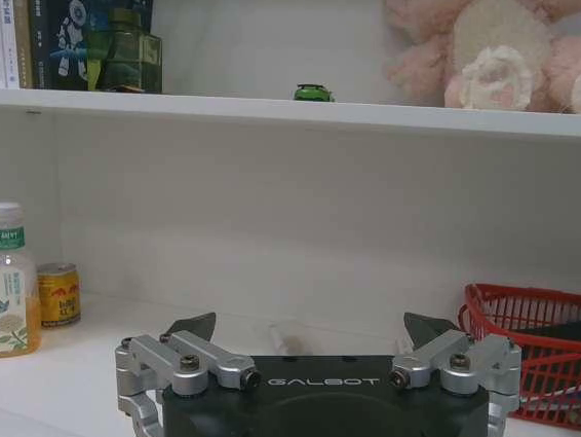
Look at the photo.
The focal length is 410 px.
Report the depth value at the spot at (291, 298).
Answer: 678 mm or so.
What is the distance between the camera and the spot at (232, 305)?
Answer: Somewhere near 703 mm.
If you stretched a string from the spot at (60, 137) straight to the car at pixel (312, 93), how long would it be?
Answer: I'd say 518 mm.
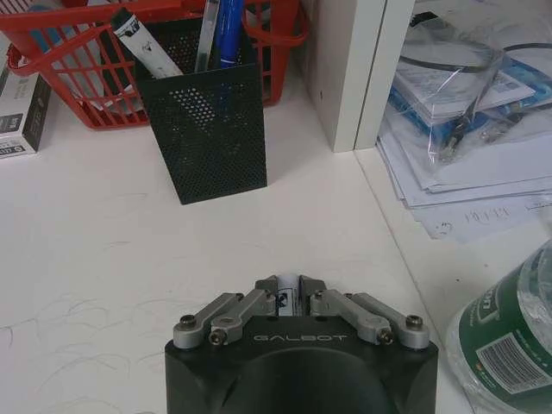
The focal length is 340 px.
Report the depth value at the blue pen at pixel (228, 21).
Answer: 215 mm or so.
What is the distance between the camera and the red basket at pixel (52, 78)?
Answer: Somewhere near 265 mm.
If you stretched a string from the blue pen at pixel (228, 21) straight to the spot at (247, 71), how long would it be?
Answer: I'd say 49 mm.
